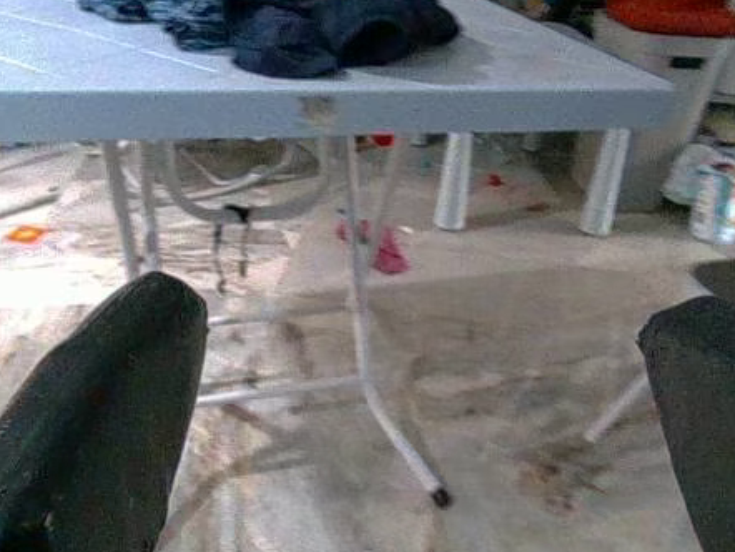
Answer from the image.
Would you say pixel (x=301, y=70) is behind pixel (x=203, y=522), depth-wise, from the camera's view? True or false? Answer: false
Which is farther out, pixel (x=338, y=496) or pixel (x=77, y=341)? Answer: pixel (x=338, y=496)
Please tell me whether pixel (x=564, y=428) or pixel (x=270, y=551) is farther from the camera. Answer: pixel (x=564, y=428)
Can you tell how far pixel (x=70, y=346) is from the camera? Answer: 7.7 centimeters
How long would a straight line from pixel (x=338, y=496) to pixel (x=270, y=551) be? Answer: 14.1 centimeters
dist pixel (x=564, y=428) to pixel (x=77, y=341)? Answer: 124.0 centimeters
